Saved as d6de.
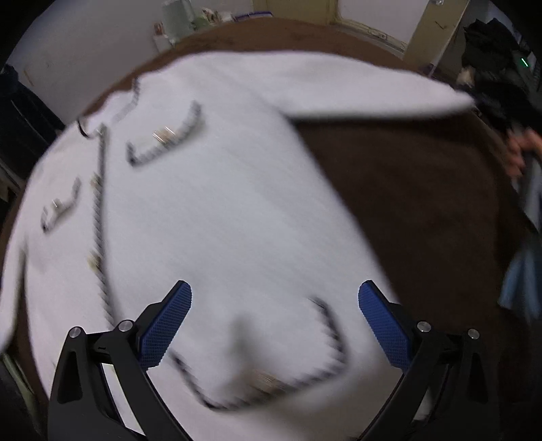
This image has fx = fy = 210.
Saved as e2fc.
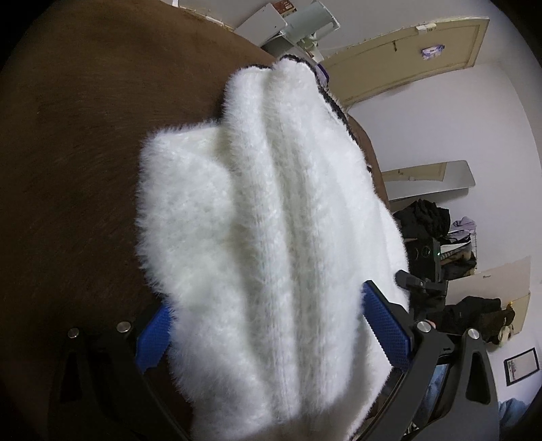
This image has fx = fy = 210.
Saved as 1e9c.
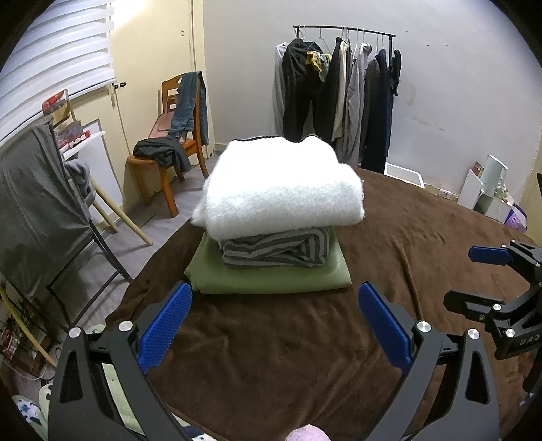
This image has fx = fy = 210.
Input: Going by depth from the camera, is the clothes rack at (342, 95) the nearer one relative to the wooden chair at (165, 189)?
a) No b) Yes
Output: b
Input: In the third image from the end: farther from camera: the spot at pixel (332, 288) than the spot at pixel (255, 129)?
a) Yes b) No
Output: b
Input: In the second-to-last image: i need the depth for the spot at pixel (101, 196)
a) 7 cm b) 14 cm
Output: a
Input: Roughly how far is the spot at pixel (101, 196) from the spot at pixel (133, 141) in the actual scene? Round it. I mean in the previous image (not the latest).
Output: 3 cm
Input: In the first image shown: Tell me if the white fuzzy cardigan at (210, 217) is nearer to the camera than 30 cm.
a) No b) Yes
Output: b
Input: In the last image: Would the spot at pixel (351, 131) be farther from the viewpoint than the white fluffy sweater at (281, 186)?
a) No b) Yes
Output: b
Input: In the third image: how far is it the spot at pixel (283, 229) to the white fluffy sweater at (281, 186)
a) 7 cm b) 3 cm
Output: a
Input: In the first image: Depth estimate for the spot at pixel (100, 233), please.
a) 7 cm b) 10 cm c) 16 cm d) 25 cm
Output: c
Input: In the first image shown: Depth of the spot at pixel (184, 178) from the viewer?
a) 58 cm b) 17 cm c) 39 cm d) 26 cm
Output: b
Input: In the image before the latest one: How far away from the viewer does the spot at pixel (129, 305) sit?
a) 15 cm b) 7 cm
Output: b
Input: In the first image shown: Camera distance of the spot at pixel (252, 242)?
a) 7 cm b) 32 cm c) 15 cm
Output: c
